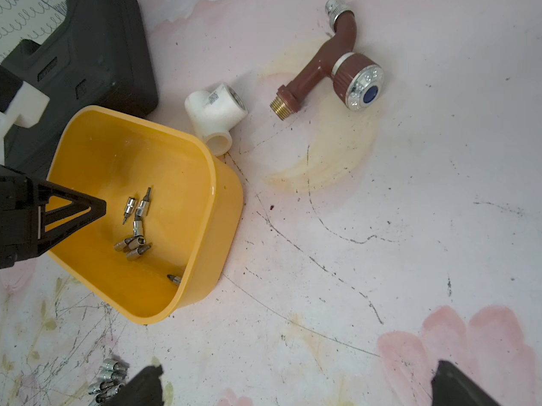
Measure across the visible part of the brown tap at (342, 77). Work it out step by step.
Real span ≈ 7.1 cm
Opposite edges: (310, 60), (377, 97)
Apparent span = √((377 − 310)² + (97 − 60)²) = 77 px
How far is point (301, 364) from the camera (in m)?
0.257
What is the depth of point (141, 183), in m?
0.365
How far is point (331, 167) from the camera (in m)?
0.270
